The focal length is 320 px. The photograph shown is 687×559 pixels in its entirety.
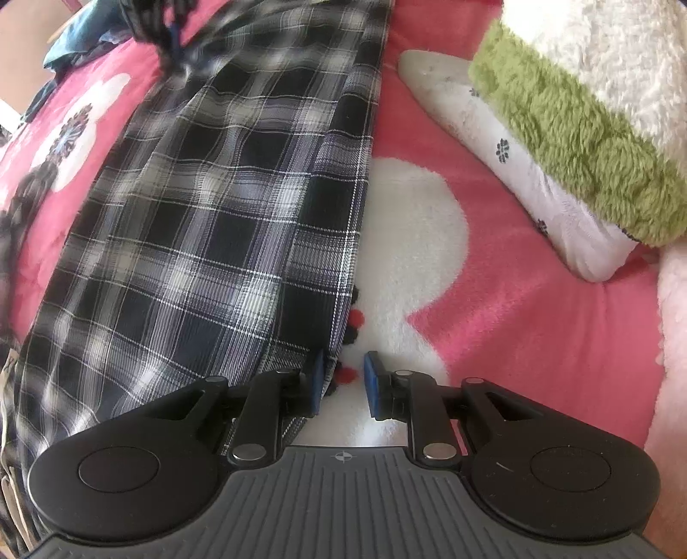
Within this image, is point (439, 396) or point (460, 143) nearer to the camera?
point (439, 396)

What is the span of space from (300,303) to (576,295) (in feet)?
0.477

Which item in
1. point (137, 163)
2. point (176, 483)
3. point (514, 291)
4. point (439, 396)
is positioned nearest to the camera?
point (176, 483)

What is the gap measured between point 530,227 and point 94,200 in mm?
290

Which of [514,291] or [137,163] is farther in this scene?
[137,163]

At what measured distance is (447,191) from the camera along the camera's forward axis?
0.158 m

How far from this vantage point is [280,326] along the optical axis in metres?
0.138

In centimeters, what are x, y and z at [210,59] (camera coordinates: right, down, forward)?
(-11.5, -19.1, 20.3)

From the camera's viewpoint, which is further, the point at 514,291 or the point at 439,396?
the point at 514,291

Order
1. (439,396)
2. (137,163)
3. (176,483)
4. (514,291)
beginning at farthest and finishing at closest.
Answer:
(137,163)
(514,291)
(439,396)
(176,483)

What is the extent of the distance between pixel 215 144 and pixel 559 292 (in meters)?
0.215

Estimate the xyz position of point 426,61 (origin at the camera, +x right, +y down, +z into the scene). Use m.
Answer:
(0.058, -0.158, 0.181)

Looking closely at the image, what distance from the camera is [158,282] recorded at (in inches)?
5.89

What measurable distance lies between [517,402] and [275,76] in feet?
0.763

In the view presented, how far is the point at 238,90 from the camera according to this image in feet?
0.598

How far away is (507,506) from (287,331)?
0.113 metres

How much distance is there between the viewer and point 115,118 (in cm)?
23.0

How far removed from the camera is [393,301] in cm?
14.6

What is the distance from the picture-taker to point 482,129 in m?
0.157

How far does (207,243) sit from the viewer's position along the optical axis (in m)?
0.153

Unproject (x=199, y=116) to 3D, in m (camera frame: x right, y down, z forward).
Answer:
(-0.093, -0.106, 0.166)

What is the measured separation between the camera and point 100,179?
0.184 metres
